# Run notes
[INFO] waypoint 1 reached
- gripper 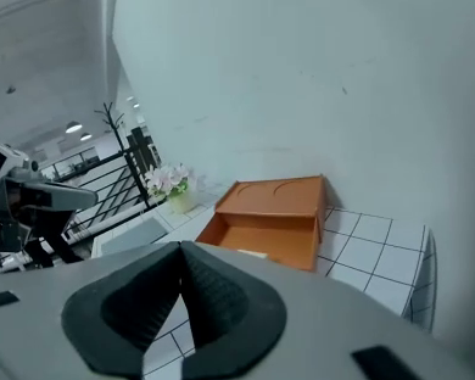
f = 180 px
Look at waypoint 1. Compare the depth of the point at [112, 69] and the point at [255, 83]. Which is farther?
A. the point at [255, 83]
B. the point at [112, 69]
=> B. the point at [112, 69]
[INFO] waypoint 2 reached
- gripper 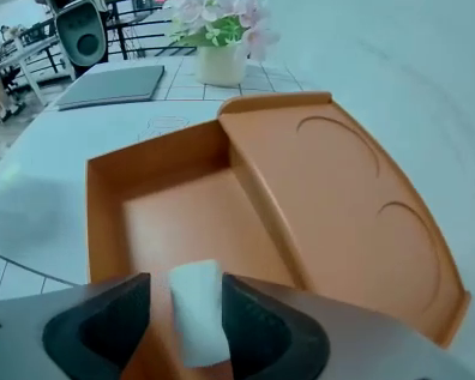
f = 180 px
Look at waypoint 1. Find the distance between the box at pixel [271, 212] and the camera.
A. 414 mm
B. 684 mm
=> A. 414 mm
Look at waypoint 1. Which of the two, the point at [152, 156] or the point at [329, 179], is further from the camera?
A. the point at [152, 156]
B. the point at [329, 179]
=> A. the point at [152, 156]
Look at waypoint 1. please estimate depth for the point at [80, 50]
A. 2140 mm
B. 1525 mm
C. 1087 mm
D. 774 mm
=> A. 2140 mm
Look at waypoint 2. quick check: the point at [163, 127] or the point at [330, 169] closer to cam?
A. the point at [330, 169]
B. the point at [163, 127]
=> A. the point at [330, 169]
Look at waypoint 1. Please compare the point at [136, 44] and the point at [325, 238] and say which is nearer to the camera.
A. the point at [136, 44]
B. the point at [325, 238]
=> B. the point at [325, 238]
